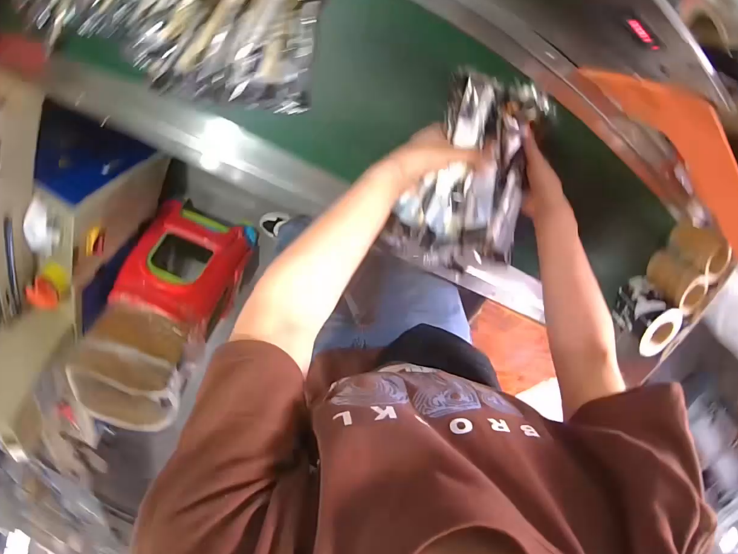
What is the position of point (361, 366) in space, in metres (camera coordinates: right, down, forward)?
(-0.011, 0.120, 0.493)

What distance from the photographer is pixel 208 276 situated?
104.8 cm

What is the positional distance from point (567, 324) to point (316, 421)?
30.3cm

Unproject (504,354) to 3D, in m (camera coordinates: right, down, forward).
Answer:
(0.302, 0.180, 0.789)

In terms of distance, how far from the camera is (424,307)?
2.111 feet

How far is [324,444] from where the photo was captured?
216 mm

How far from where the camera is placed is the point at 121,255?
0.919 m

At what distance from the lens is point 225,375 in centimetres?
24.6

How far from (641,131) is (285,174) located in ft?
2.137

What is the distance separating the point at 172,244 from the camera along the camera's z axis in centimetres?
135.0

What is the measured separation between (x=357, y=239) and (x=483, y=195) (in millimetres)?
166

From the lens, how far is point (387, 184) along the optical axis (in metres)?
0.386

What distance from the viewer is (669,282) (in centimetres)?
61.2

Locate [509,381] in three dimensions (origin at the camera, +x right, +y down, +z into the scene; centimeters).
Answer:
(34.4, 26.6, 85.3)

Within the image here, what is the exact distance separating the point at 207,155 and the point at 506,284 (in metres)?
0.594

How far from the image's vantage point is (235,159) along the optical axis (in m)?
0.550
